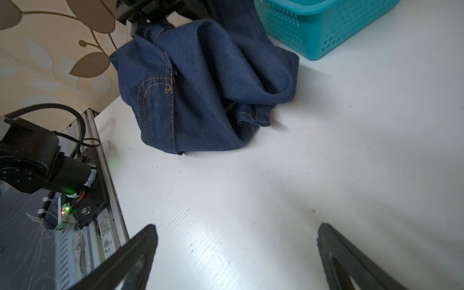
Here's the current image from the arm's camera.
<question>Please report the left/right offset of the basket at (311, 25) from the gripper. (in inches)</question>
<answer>4.5 inches to the right</answer>
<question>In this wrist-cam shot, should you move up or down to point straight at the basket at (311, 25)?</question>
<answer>up</answer>
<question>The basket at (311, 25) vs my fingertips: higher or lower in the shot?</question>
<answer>higher</answer>
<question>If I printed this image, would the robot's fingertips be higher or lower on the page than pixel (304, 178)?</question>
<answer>lower</answer>
